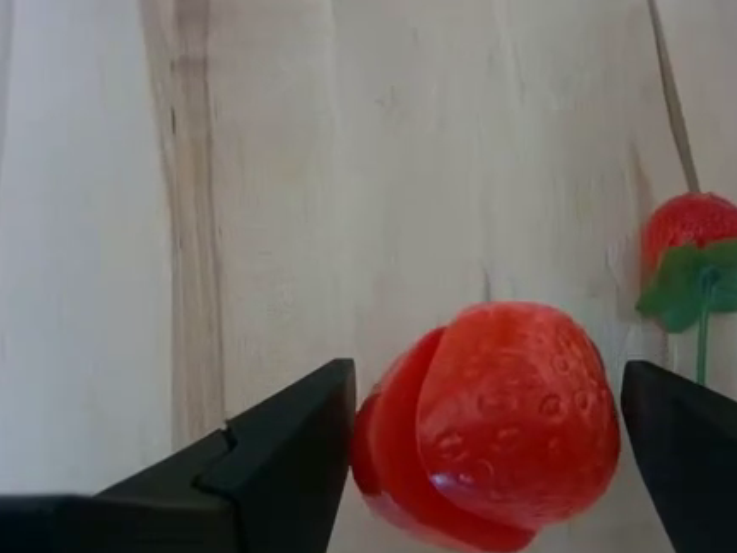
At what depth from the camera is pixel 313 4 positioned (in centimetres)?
15.7

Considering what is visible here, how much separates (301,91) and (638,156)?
0.292 ft

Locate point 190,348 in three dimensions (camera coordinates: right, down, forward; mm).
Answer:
(-42, 17, 137)

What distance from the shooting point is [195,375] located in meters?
0.135

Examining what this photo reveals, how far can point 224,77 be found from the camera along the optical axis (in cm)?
15.5

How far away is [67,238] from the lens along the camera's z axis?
14.9 cm

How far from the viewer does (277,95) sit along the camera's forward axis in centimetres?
15.1

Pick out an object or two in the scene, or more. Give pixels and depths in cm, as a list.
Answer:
- red strawberry (488, 425): 8.4 cm

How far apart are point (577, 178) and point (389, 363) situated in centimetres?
6.5

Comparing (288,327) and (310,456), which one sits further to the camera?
(288,327)

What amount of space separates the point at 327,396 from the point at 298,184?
0.233 ft

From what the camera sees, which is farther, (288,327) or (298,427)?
(288,327)

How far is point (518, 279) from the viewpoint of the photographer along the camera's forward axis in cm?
13.0

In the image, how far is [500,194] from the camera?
13.6 cm

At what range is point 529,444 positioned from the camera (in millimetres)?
82

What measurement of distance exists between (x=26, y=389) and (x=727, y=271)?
16.1 cm

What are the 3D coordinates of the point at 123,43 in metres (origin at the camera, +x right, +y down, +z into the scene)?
(-0.066, -0.064, 0.162)

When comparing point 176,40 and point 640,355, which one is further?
point 176,40
